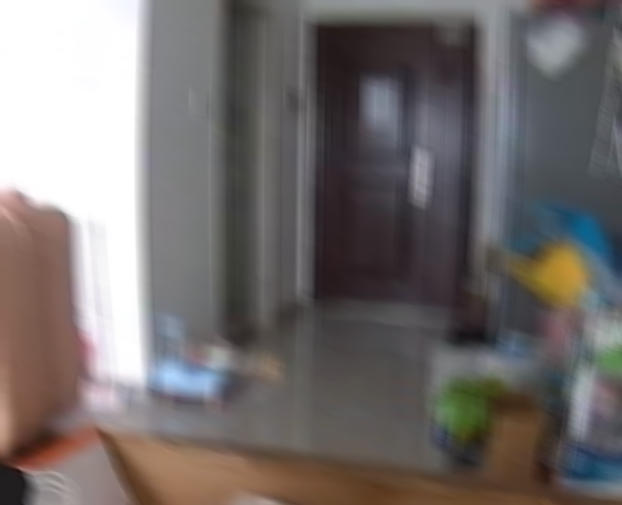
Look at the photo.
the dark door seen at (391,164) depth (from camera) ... 4.79 m
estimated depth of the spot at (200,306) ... 3.52 m
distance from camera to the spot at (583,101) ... 2.78 m
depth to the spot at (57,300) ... 0.62 m
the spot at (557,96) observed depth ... 2.82 m
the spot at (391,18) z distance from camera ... 4.67 m
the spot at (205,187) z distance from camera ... 3.53 m
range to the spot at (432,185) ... 4.73 m
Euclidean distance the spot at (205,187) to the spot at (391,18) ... 2.07 m
